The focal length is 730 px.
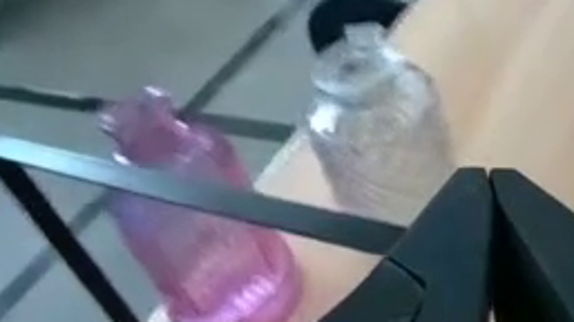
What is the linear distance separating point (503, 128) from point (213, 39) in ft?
7.494

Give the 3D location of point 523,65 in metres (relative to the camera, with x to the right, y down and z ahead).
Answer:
(0.155, -0.061, 0.454)

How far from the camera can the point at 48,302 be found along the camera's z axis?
185.6 cm

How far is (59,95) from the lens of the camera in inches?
105.03

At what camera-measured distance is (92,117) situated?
97.08 inches

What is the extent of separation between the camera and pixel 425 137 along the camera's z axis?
27.8cm

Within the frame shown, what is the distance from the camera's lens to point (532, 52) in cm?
46.2

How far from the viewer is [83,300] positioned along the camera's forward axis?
1.816 m

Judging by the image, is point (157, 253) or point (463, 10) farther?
point (463, 10)

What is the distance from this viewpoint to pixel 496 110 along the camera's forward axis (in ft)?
1.413

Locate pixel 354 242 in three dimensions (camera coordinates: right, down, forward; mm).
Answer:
(19, 22, 202)

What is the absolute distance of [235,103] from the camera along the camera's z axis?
225.2 centimetres

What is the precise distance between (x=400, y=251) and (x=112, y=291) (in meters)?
0.324

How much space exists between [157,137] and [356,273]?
4.95 inches

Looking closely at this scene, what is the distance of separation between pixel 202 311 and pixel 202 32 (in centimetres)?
242.1

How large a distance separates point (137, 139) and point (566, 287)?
0.261 metres

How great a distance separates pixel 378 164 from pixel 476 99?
19.1 cm

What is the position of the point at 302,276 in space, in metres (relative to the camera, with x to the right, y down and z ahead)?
(0.010, 0.058, 0.386)

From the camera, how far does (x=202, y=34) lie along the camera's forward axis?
2.687 m
